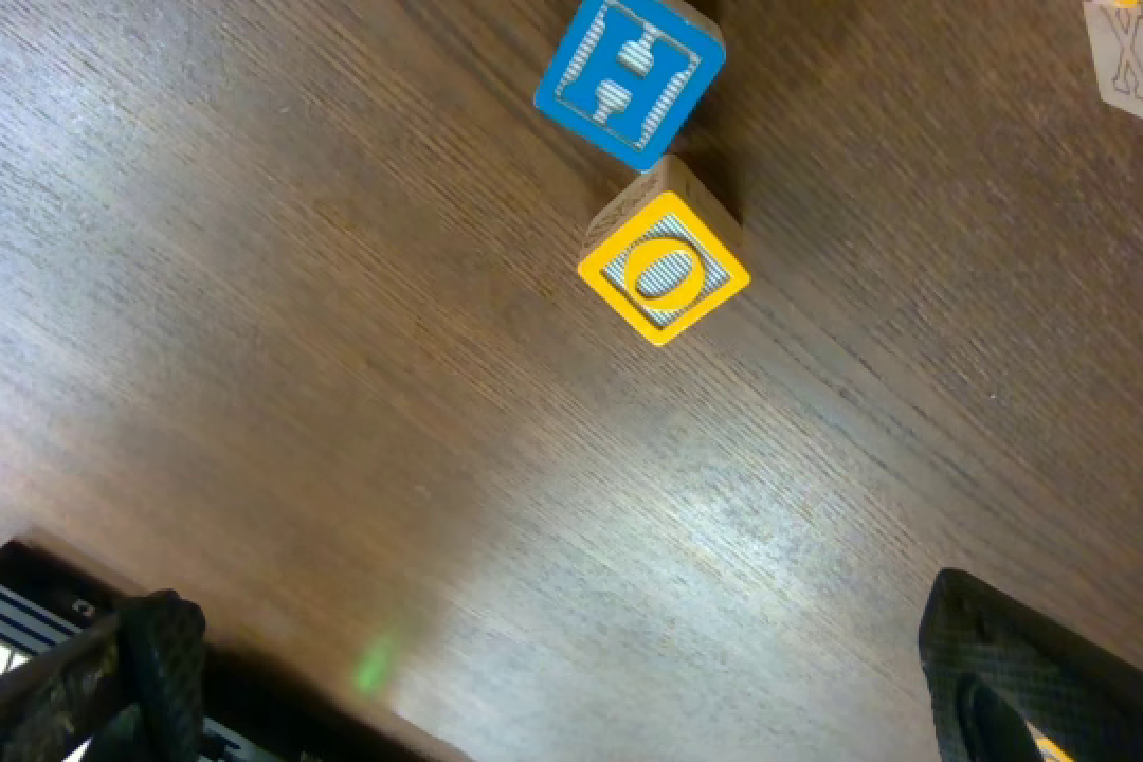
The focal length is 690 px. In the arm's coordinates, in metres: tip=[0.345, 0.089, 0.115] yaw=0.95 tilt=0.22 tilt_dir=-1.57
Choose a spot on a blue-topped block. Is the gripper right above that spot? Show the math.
Blue-topped block: pixel (640, 56)
Where the gripper would land: (604, 315)
Gap right in the picture: about 0.005 m
Gap up in the picture: about 0.060 m
Picture right, in the arm's axes = (cos(yaw), sin(yaw)) = (cos(0.95), sin(0.95)) = (0.582, 0.813)
Picture up, in the arm's axes = (-sin(yaw), cos(yaw)) = (-0.813, 0.582)
Move = gap right * picture right + gap up * picture up = 0.005 * (0.582, 0.813) + 0.060 * (-0.813, 0.582) = (-0.046, 0.039) m
New position = tip + move = (0.345, 0.089) + (-0.046, 0.039) = (0.299, 0.128) m
Distance to move = sqrt((-0.046)^2 + 0.039^2) = 0.060 m
Lined up (within 0.02 m)? 0.060 >= 0.02, so no
